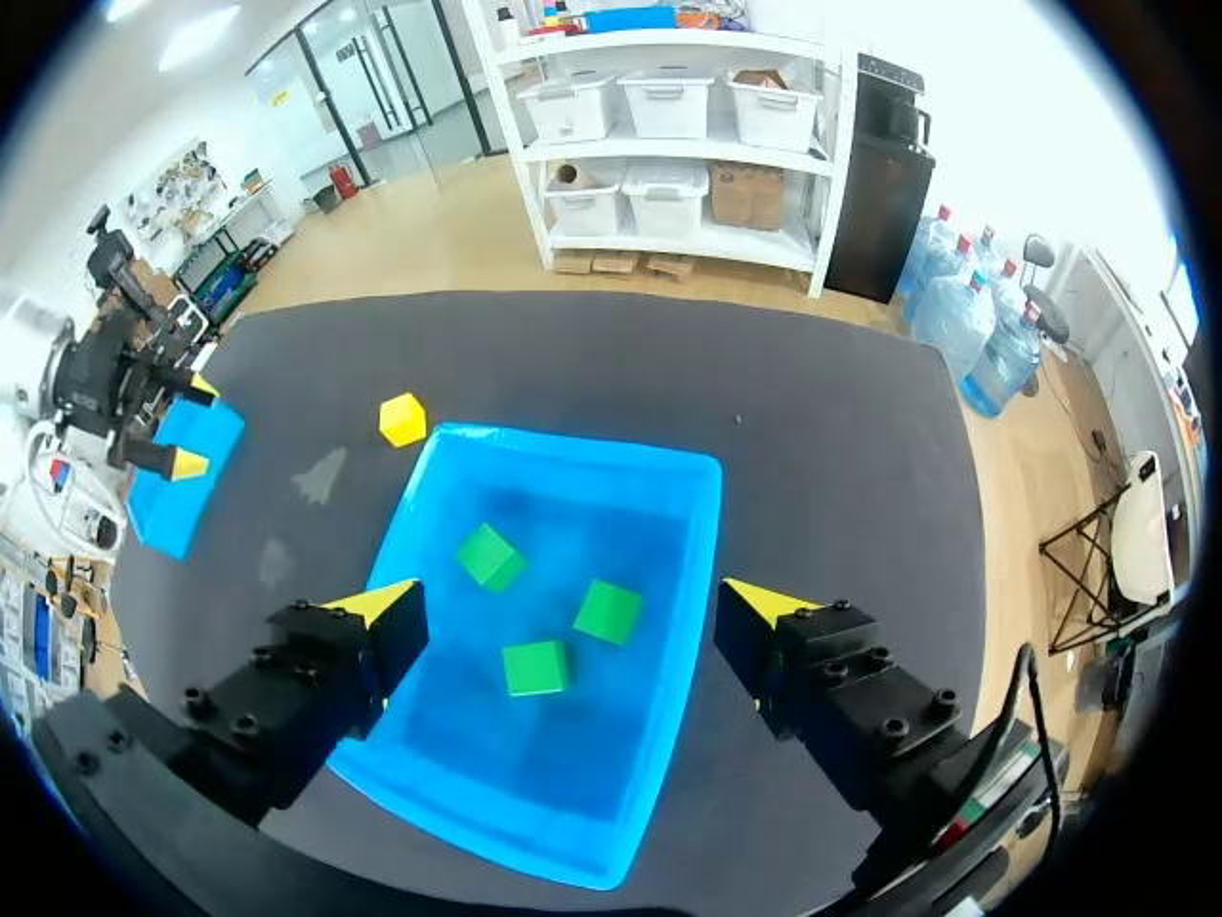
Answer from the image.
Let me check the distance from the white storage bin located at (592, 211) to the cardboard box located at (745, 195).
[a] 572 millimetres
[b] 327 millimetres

a

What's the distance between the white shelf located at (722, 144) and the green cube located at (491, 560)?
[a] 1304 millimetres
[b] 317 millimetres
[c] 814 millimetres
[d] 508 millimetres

a

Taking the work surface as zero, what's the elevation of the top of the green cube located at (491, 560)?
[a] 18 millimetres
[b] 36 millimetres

b

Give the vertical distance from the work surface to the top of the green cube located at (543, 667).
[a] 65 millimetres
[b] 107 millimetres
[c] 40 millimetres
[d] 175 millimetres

c

